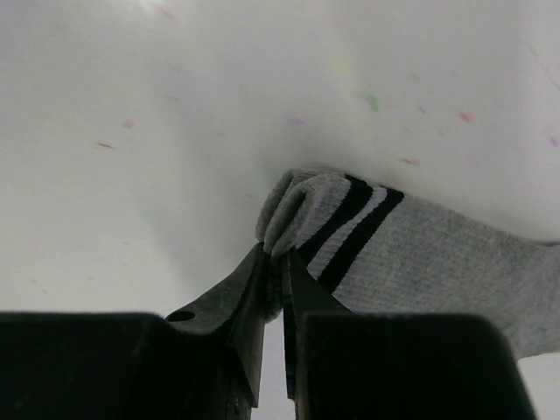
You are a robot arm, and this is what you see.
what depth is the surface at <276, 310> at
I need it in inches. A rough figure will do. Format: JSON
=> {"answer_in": 5}
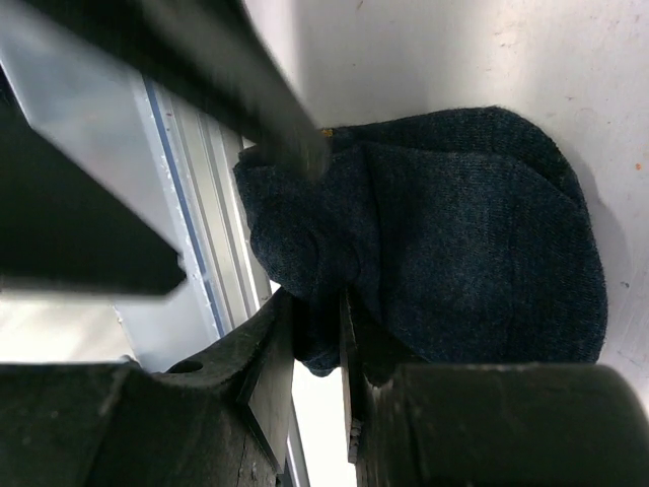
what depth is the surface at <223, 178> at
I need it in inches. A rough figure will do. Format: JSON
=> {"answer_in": 8}
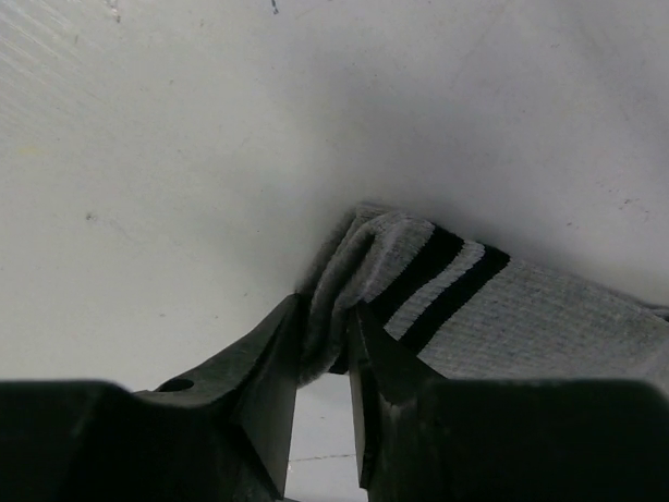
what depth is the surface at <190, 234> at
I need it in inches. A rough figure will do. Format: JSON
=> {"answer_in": 5}
